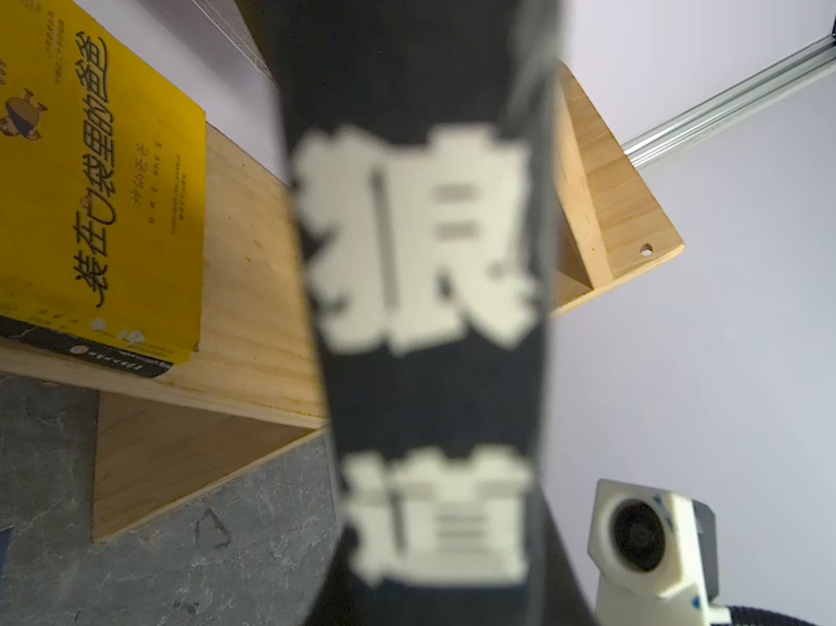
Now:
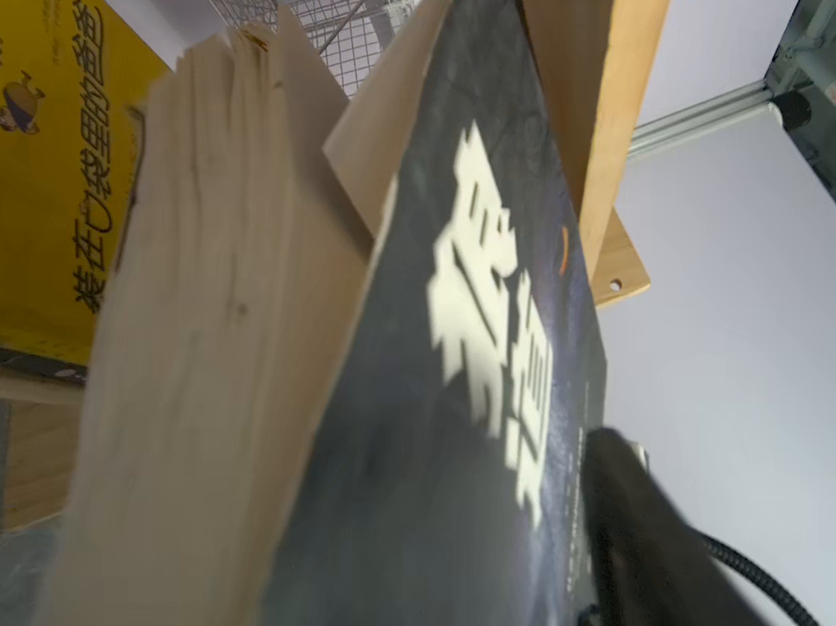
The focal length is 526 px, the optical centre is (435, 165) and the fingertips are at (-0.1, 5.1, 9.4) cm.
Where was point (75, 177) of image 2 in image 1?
[77, 176]
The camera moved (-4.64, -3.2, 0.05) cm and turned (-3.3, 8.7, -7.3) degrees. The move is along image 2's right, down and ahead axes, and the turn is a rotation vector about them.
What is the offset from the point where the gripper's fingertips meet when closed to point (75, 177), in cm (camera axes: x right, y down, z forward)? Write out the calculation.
Same point in image 1: (77, 176)
Lens distortion: small
Corrected for the turn = (77, 176) rotated by (3.3, -8.7, 7.3) degrees = (-52, 88)
Shift in x = -52 - 75 = -127 px
Pixels from centre = -52 - 435 = -487 px
Depth = (focal length × move right - pixels from centre × move ahead) / shift = (526 × (-4.64) - (-487) × 0.05) / (-127) = (-2440.64 - (-24.35)) / (-127) = -2416.29 / (-127) = 19.0 cm
Right of the camera = (x - centre x) × depth / focal length = (75 - 435) × 19.0 / 526 = -13.0 cm
Down from the camera = (y - centre y) × depth / focal length = (177 - 165) × 19.0 / 526 = 0.4 cm
From the fingertips = (right, down, depth) - fingertips = (-13.0, 0.4, 19.0) - (-0.1, 5.1, 9.4) = (-12.9, -4.7, 9.6) cm
Would the fingertips close on that exact spot? no
